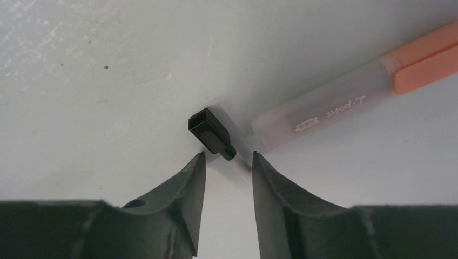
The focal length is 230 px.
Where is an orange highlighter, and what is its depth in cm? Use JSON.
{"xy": [420, 63], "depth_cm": 10.9}
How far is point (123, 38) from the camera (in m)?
0.10
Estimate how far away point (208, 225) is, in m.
0.20
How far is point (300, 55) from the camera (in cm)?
11.7
